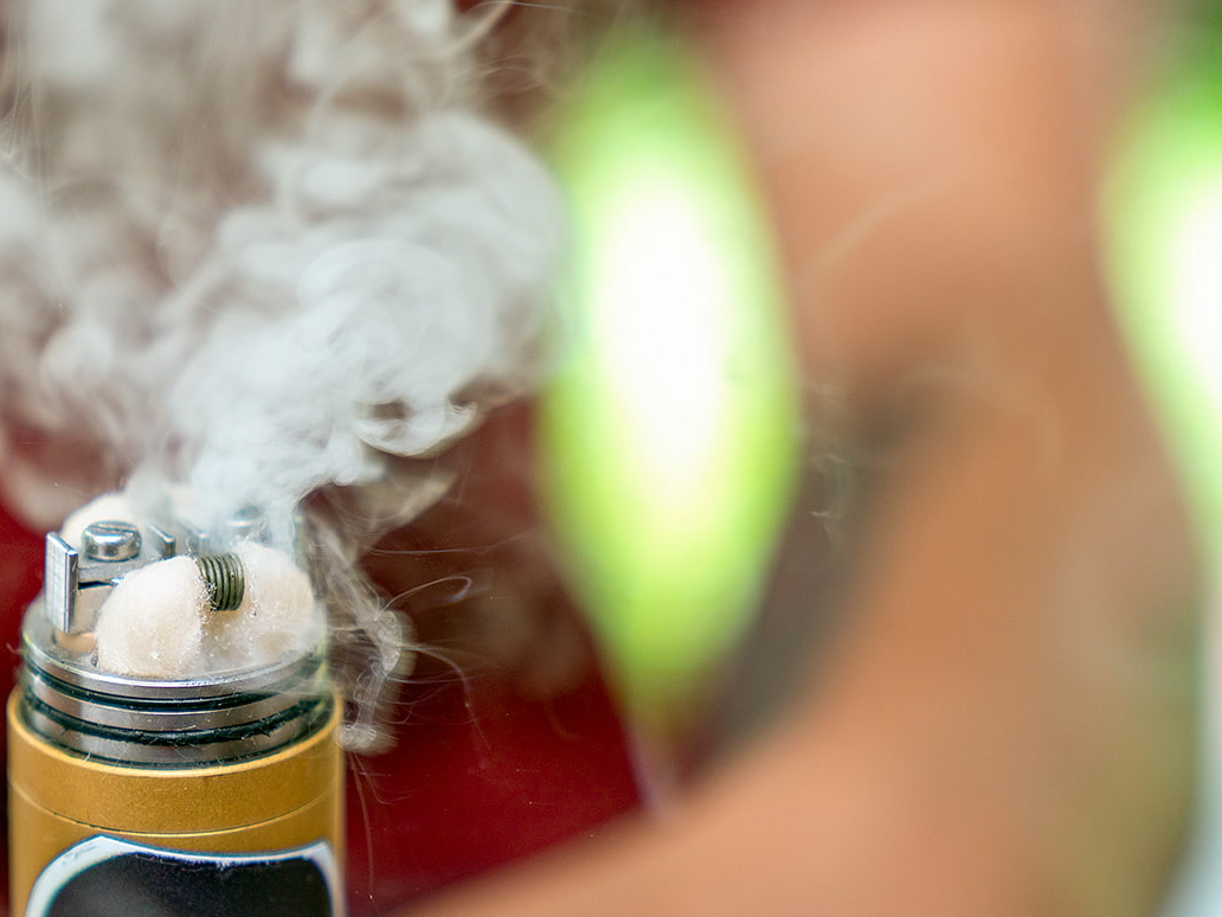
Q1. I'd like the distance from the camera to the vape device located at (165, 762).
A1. The depth is 11.8cm.

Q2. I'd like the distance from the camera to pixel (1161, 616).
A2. The depth is 13.7cm.

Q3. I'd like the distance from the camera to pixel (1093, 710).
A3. The depth is 13.5cm.

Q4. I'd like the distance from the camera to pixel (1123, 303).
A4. The depth is 14.2cm.

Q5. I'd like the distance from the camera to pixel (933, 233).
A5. The depth is 15.4cm.

